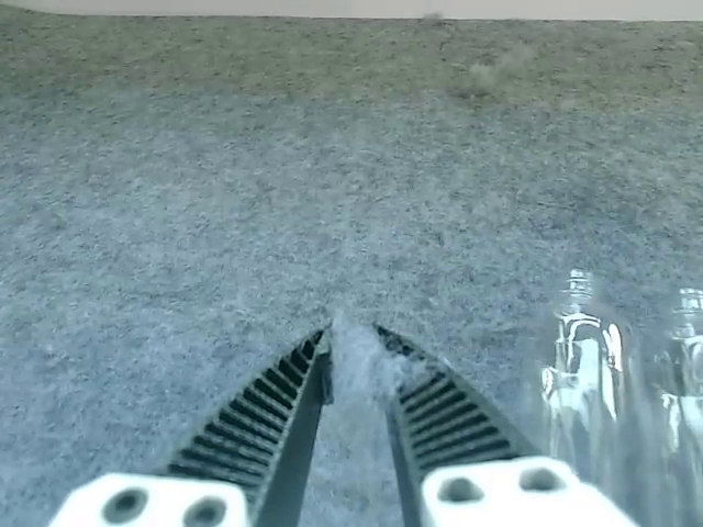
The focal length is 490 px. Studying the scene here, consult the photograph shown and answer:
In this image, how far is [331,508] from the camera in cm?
17.0

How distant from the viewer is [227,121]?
0.318m

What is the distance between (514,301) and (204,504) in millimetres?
174

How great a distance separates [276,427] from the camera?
9.7 cm

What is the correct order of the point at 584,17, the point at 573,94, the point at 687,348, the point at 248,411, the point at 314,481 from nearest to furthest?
the point at 248,411 < the point at 314,481 < the point at 687,348 < the point at 573,94 < the point at 584,17

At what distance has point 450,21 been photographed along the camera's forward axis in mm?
384

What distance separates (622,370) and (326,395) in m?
0.133

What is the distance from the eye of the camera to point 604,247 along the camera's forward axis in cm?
23.5

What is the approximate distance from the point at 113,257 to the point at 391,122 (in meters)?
0.177

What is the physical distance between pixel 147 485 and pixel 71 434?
0.143 meters

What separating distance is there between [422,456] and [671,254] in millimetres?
199

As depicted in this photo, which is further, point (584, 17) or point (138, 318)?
point (584, 17)

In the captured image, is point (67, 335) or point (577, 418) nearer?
point (577, 418)

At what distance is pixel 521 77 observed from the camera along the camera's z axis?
0.330 metres

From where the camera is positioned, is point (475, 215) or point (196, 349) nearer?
point (196, 349)

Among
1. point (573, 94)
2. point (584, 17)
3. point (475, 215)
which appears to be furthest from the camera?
point (584, 17)

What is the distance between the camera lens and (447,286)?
0.226 metres

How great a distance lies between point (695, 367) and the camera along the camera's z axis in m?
0.194

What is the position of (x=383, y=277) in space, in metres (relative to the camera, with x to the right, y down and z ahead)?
(0.015, 0.006, 0.232)

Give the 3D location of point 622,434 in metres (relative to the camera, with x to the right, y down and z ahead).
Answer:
(0.099, 0.062, 0.181)

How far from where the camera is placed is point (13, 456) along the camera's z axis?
187 millimetres

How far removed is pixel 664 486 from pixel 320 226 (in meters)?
0.177

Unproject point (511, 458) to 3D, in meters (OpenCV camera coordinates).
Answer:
(0.027, 0.032, 0.083)
